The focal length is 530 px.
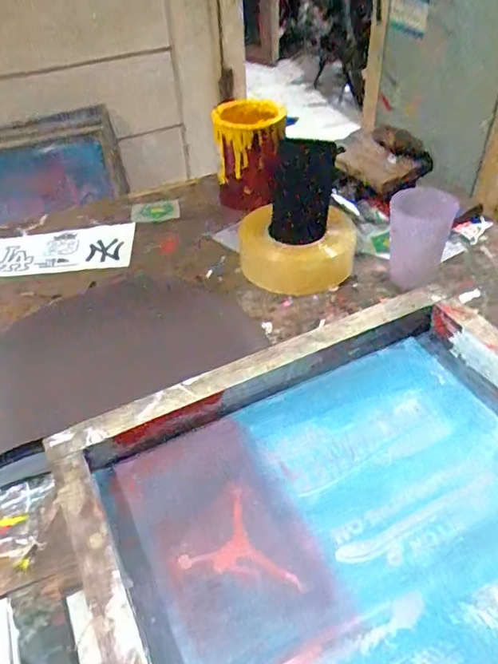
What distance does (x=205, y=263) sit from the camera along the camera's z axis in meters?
0.729

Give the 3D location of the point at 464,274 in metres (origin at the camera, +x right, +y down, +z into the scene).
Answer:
(0.277, -0.074, 0.686)

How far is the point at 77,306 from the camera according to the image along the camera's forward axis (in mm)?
675

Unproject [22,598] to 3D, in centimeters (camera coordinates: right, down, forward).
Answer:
(-17.9, 21.1, 42.1)

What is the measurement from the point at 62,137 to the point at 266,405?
98.2 centimetres

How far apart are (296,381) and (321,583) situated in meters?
0.204

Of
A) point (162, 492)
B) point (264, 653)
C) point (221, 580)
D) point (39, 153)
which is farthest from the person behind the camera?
point (39, 153)

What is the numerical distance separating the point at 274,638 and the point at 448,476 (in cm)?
20.7

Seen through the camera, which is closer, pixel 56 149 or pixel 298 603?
pixel 298 603

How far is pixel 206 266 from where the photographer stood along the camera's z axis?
2.386ft

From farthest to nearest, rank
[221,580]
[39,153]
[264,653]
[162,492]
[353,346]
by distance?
[39,153], [353,346], [162,492], [221,580], [264,653]

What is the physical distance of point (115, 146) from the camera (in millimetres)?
1381

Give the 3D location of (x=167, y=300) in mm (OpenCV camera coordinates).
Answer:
(-106, -41, 690)

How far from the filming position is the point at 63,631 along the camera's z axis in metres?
0.408

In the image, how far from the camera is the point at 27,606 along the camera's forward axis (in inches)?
16.44

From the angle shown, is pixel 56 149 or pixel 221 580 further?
pixel 56 149

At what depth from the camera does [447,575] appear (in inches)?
16.27

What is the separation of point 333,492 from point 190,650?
0.563ft

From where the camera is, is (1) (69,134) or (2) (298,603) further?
(1) (69,134)

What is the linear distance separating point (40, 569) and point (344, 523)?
25.5 centimetres

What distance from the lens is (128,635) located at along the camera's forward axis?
1.179ft

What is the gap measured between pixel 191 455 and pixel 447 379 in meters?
0.282

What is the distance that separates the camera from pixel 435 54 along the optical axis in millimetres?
798
